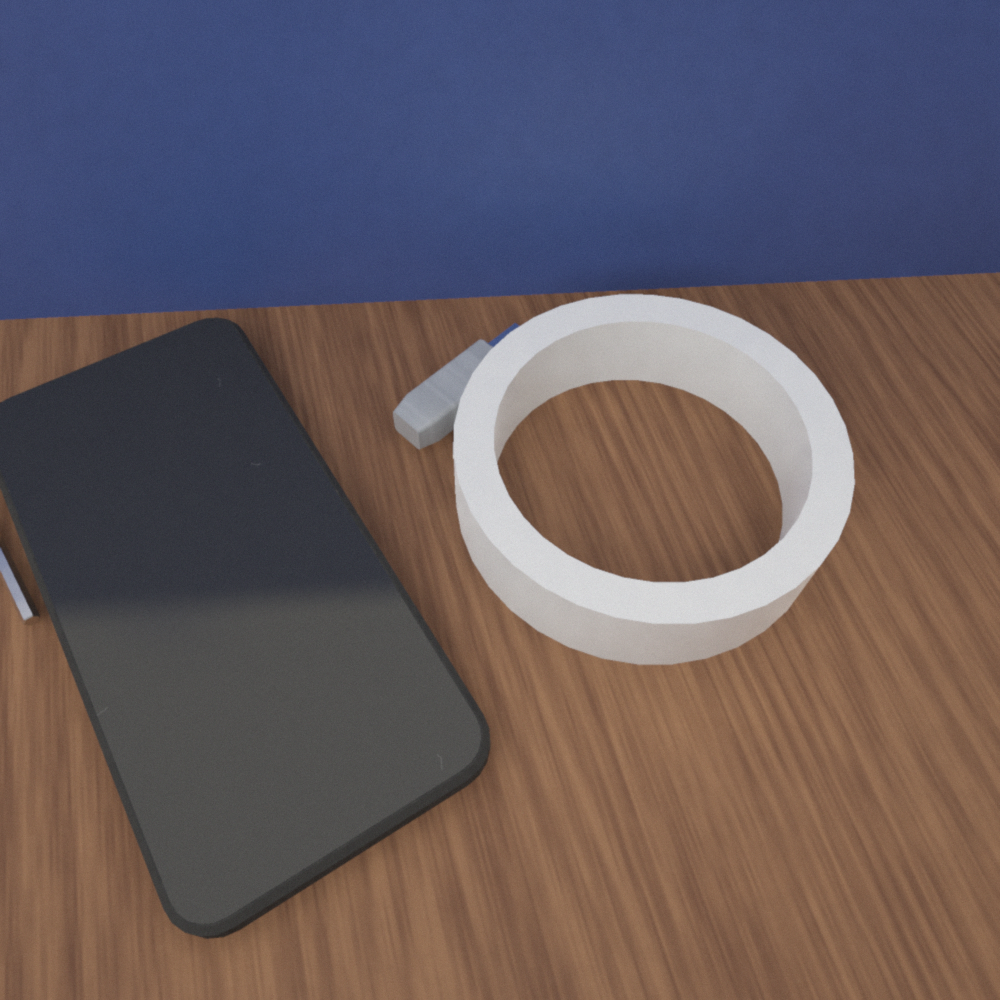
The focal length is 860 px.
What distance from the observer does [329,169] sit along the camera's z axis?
0.220 meters

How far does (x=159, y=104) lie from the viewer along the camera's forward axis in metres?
0.201

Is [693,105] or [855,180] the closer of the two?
[693,105]

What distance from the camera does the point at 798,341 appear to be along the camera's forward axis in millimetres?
255

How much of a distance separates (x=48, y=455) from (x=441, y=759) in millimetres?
128

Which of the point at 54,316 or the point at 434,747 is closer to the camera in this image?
the point at 434,747

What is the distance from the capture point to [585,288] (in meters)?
0.263

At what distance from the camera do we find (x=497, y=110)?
0.209 meters

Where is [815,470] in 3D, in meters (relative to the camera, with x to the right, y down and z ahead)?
(0.074, -0.007, 0.202)

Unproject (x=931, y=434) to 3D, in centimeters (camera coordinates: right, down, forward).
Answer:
(11.9, -1.8, 23.8)

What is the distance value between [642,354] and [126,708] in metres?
0.156

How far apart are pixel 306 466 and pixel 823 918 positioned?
155mm

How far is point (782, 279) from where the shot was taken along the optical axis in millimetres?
266

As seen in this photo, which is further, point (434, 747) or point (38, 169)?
point (38, 169)

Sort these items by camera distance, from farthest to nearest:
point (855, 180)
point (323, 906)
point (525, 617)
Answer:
1. point (855, 180)
2. point (525, 617)
3. point (323, 906)

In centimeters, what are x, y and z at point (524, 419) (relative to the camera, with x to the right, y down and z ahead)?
(0.7, -2.2, 23.9)

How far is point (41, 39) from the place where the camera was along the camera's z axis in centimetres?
18.6

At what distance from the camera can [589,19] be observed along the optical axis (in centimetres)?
19.2

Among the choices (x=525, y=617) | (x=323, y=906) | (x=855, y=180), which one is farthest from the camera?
(x=855, y=180)

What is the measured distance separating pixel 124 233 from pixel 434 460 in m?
0.103

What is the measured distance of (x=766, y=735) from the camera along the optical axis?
19.4 centimetres

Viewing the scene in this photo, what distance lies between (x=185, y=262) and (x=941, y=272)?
0.228 m

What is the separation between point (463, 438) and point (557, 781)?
8.1 cm
